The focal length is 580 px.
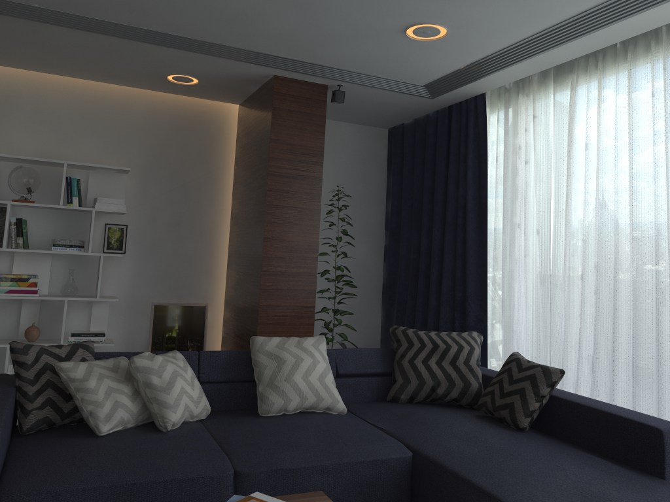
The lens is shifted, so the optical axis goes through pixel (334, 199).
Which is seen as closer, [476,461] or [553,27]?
[476,461]

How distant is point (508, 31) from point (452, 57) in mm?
526

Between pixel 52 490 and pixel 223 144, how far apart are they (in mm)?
3783

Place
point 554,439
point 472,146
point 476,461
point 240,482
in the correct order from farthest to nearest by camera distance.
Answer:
point 472,146 > point 554,439 > point 476,461 > point 240,482

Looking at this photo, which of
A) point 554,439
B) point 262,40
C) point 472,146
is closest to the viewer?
point 554,439

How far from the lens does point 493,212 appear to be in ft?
15.1

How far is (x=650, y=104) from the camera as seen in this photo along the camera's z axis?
3.44m

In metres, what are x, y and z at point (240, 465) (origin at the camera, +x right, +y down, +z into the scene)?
(-0.39, 1.08, 2.35)

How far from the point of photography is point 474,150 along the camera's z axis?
15.7 feet

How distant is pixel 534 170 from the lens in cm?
416

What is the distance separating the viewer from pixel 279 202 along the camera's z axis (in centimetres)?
442

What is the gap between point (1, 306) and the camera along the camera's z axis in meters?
4.61

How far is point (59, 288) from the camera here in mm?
4790

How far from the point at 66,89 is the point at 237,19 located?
224 centimetres

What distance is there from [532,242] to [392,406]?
64.4 inches

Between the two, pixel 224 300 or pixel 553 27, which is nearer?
pixel 553 27

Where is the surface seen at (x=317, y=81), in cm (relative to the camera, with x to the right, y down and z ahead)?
(-14, -94, 459)

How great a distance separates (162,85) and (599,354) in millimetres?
3892

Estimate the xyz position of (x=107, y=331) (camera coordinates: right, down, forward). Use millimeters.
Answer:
(-1936, 1127, 4920)

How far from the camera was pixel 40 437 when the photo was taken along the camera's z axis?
250 cm

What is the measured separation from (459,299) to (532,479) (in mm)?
2494

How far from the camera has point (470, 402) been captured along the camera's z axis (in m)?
3.39

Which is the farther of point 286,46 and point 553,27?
point 286,46
